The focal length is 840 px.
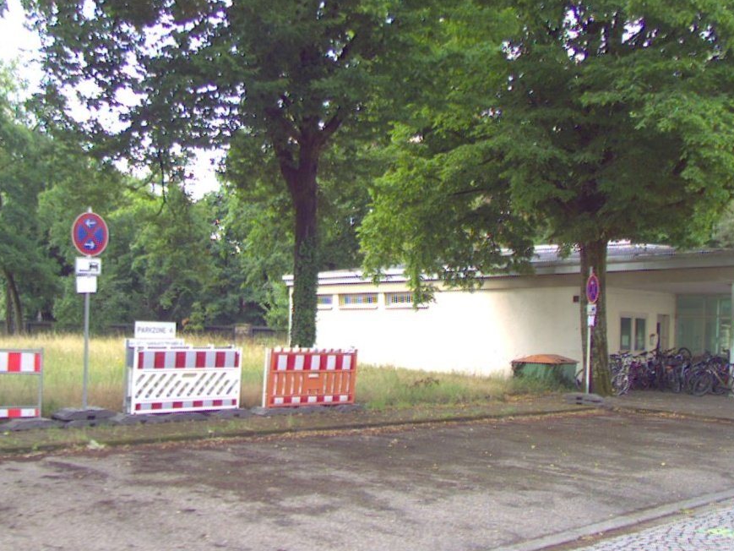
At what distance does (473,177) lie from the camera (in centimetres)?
2248

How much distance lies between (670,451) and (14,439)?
918cm

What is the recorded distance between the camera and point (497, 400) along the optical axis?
19137 millimetres

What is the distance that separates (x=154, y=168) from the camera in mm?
16218

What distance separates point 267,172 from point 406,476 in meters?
7.90

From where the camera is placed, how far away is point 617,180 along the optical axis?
1855 cm

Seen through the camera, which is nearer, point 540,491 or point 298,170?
point 540,491

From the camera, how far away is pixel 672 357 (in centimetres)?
2575

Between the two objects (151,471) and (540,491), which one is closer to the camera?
(151,471)

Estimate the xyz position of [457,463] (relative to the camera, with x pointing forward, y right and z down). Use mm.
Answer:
(10460, 1065, 2202)

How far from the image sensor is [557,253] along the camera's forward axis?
30.0 meters

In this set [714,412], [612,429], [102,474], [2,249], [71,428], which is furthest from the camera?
[2,249]

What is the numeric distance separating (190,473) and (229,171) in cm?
764

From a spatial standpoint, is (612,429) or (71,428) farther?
(612,429)

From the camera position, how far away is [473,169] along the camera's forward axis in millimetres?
22046

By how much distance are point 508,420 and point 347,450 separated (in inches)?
233

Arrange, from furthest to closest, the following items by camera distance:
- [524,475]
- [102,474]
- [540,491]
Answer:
[524,475], [540,491], [102,474]

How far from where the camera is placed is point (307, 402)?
47.9 ft

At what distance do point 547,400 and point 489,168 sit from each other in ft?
19.6

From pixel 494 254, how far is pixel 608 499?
1966cm

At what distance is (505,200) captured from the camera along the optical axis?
73.4 ft

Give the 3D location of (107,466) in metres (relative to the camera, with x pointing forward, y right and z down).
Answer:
(8.62, -2.78, 1.97)

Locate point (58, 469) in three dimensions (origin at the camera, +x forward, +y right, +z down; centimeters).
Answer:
(829, -321, 195)
